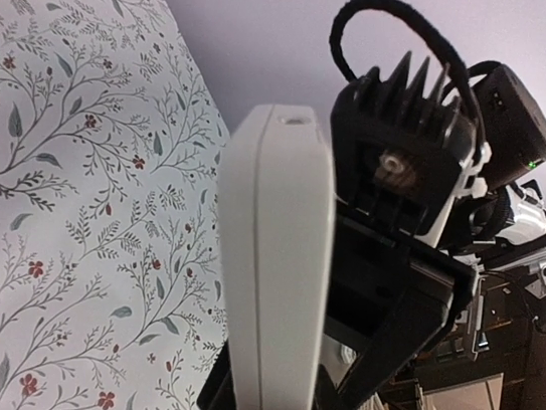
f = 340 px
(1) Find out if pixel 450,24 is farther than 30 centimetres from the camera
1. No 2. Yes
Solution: 2. Yes
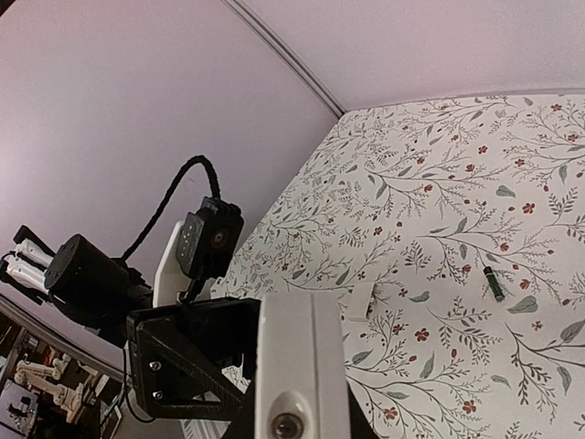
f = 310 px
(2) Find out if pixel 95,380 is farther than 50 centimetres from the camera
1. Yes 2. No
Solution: 1. Yes
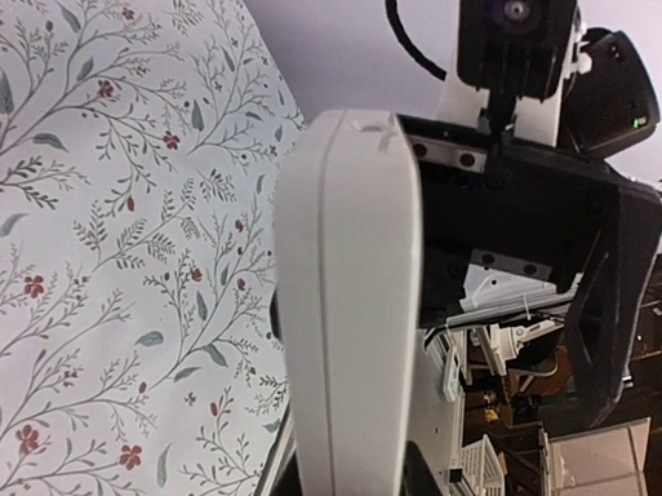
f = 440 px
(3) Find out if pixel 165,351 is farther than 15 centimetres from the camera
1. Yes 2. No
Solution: 1. Yes
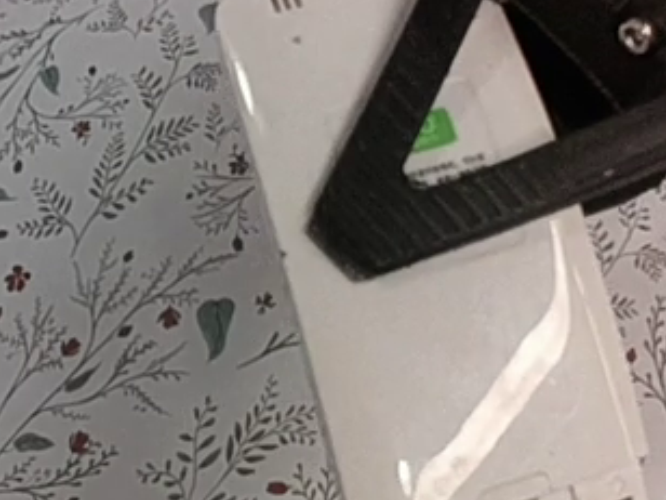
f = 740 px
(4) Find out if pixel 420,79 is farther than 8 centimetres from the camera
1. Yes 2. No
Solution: 1. Yes
